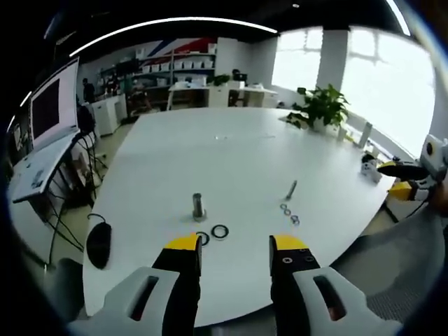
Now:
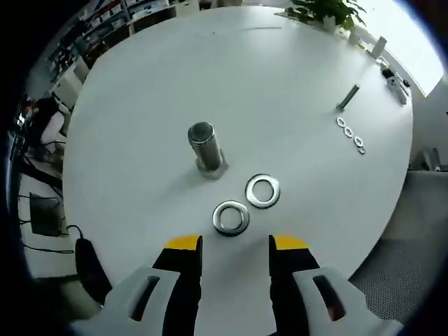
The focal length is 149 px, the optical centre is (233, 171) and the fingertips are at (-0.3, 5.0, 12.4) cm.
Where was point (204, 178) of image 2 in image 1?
[194, 220]
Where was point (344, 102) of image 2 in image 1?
[289, 194]
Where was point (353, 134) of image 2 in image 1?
[291, 213]
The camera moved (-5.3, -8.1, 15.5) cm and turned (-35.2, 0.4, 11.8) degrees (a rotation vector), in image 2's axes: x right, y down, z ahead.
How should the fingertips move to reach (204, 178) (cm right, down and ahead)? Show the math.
Match in image 1: (194, 220)
Lens distortion: too large to triangulate
Depth: about 16.1 cm
Right of the camera = (x - centre x) * depth / focal length = (204 - 233) * 16.1 / 149 = -3.1 cm
Down from the camera = (y - centre y) * depth / focal length = (178 - 171) * 16.1 / 149 = 0.8 cm
From the fingertips = (right, down, depth) - fingertips = (-3.1, 0.8, 16.1) - (-0.3, 5.0, 12.4) = (-2.8, -4.2, 3.7) cm
If I closed now, would that point be between the fingertips? no
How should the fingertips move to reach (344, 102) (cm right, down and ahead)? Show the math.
Match in image 1: (289, 194)
Lens distortion: too large to triangulate
Depth: about 17.3 cm
Right of the camera: about 18.2 cm
Down from the camera: about -11.4 cm
From the fingertips = (right, down, depth) - fingertips = (18.2, -11.4, 17.3) - (-0.3, 5.0, 12.4) = (18.5, -16.4, 4.9) cm
If I closed now, would that point be between the fingertips? no
